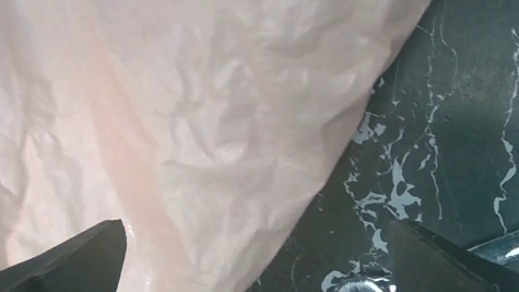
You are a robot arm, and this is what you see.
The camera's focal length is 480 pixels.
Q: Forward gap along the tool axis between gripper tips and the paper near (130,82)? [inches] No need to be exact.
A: 6
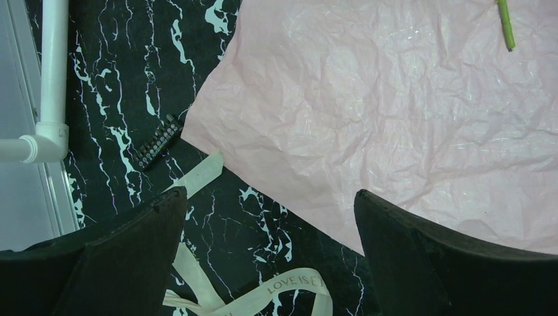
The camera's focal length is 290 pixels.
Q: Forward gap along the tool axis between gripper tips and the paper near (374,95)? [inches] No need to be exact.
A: 6
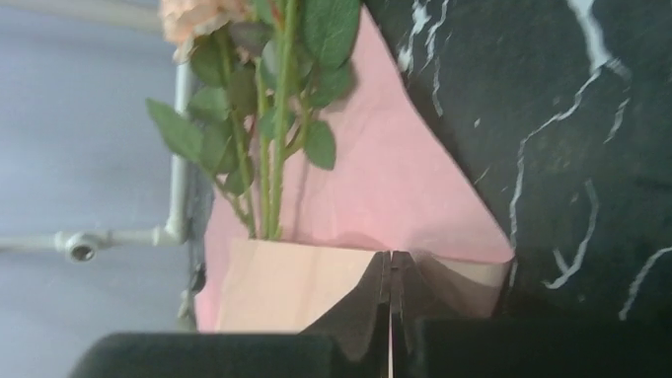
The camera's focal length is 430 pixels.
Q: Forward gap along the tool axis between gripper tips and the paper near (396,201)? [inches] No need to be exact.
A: 1
